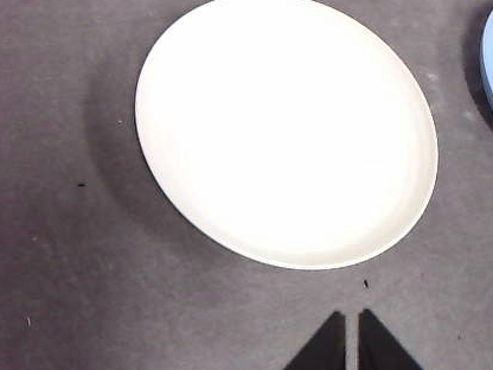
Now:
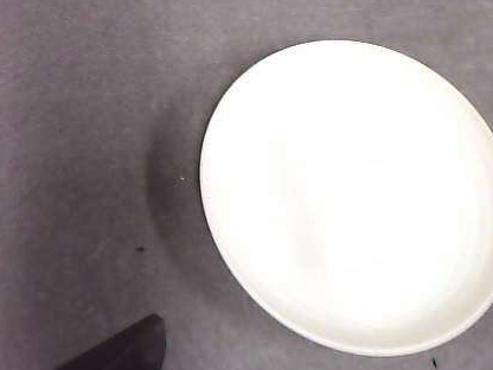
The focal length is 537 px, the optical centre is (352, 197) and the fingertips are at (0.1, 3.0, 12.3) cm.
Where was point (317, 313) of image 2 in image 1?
[254, 240]
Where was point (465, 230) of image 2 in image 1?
[392, 167]
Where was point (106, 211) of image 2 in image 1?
[47, 150]
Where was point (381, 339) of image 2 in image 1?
[312, 259]
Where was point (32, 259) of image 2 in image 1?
out of view
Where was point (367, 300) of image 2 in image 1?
[302, 228]
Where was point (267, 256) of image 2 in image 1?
[204, 189]
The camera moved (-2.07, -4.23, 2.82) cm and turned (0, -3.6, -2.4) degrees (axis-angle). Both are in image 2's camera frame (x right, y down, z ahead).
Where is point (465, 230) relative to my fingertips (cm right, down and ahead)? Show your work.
Match in image 1: (392, 167)
Lens distortion: small
Corrected for the turn = (392, 167) rotated by (0, 3.6, 2.4) degrees = (427, 169)
Parallax in y = 169 - 230 = -61 px
Pixels from centre = 169 - 197 = -28 px
Depth = (focal length * move down - pixels from centre * move ahead) / parallax = (537 * (-4.23) - (-28) * 2.82) / (-61) = (-2271.51 - (-78.96)) / (-61) = -2192.55 / (-61) = 35.9 cm
Right of the camera = (x - centre x) * depth / focal length = (465 - 352) * 35.9 / 537 = 7.6 cm
Down from the camera = (y - centre y) * depth / focal length = (230 - 197) * 35.9 / 537 = 2.2 cm
From the fingertips = (right, down, depth) - fingertips = (7.6, 2.2, 35.9) - (0.1, 3.0, 12.3) = (7.5, -0.8, 23.6) cm
Between the fingers? no
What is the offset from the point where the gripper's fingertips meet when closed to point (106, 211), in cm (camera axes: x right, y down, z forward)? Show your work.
Match in image 1: (47, 150)
Lens distortion: small
Corrected for the turn = (47, 150) rotated by (0, 3.6, 2.4) degrees = (92, 140)
Parallax in y = 140 - 211 = -71 px
Pixels from centre = 140 - 197 = -57 px
Depth = (focal length * move down - pixels from centre * move ahead) / parallax = (537 * (-4.23) - (-57) * 2.82) / (-71) = (-2271.51 - (-160.74)) / (-71) = -2110.77 / (-71) = 29.7 cm
Right of the camera = (x - centre x) * depth / focal length = (106 - 352) * 29.7 / 537 = -13.6 cm
Down from the camera = (y - centre y) * depth / focal length = (211 - 197) * 29.7 / 537 = 0.8 cm
From the fingertips = (right, down, depth) - fingertips = (-13.6, 0.8, 29.7) - (0.1, 3.0, 12.3) = (-13.7, -2.2, 17.4) cm
Between the fingers? no
